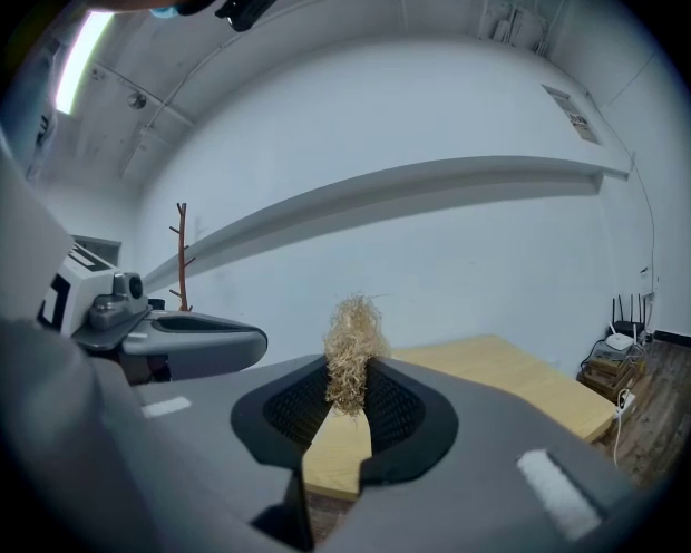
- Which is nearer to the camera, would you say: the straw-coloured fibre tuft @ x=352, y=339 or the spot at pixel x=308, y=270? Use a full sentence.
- Comparing the straw-coloured fibre tuft @ x=352, y=339 and the spot at pixel x=308, y=270, the smaller distance from the camera belongs to the straw-coloured fibre tuft @ x=352, y=339.
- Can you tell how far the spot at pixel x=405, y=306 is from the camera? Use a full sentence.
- In this image, the depth of the spot at pixel x=405, y=306 is roughly 70.2cm.
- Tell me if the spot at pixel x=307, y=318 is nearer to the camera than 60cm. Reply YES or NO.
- NO
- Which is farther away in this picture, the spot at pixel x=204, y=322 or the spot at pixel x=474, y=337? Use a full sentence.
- In terms of distance to the camera, between the spot at pixel x=204, y=322 and the spot at pixel x=474, y=337 the larger belongs to the spot at pixel x=474, y=337.
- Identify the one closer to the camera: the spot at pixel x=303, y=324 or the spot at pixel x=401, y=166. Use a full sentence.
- Depth-wise, of the spot at pixel x=303, y=324 and the spot at pixel x=401, y=166, the nearer is the spot at pixel x=401, y=166.
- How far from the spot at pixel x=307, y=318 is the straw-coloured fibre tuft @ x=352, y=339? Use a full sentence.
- Going straight from the straw-coloured fibre tuft @ x=352, y=339 to the spot at pixel x=307, y=318 covers 76.7cm.
